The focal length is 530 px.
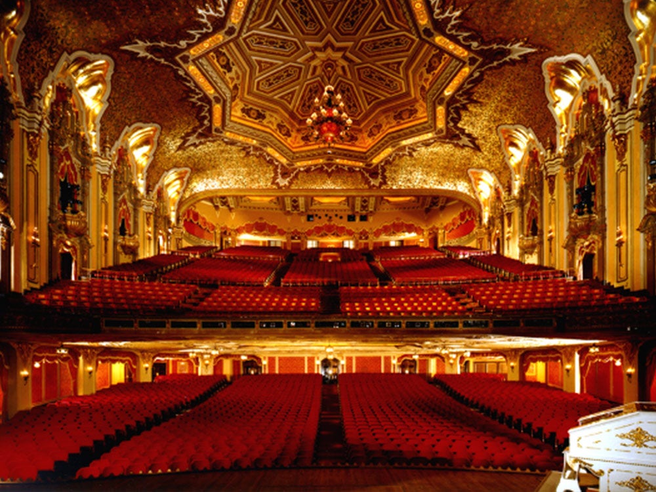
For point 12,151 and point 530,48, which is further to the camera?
point 530,48

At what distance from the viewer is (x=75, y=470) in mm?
6938

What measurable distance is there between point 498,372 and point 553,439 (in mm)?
13512

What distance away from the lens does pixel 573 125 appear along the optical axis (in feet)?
58.4

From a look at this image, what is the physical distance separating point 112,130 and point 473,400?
14959 mm

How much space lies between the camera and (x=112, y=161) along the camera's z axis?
1903cm

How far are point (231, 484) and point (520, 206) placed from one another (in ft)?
66.0

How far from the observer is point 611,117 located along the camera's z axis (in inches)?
578

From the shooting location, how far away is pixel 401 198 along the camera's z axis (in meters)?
33.8

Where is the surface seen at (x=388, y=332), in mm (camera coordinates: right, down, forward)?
(1761, 2522, 15406)

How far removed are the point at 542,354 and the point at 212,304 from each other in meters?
11.4

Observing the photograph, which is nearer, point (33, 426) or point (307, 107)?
point (33, 426)

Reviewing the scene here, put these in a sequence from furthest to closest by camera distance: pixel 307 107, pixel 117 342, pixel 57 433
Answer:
pixel 307 107 > pixel 117 342 > pixel 57 433

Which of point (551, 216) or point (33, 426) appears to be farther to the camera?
point (551, 216)

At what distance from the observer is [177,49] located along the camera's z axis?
16.5 m

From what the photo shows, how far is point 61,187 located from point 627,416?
15.8 meters

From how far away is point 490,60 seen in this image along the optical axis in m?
17.3

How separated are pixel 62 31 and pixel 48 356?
858 centimetres

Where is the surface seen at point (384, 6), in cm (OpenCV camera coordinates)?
(178, -758, 1683)

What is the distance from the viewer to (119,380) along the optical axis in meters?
19.5

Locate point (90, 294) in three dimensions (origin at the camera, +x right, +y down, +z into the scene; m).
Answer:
(-6.67, 1.36, 14.93)

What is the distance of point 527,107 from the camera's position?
63.2 ft

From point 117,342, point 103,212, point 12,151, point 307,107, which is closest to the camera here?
point 12,151
